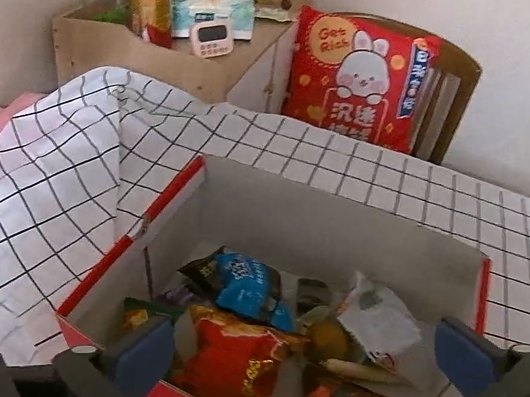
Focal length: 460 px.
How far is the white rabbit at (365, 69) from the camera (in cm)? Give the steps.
Actual span ~ 11.5 cm
Opposite edges: (343, 60), (388, 79)
Apparent span = sqrt((388 - 343)**2 + (79 - 60)**2) = 49 px
Depth = focal length * actual span / apparent span = 460 * 11.5 / 49 = 108.0 cm
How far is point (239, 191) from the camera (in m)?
0.414
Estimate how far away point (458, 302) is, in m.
0.402
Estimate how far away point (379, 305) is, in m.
0.404
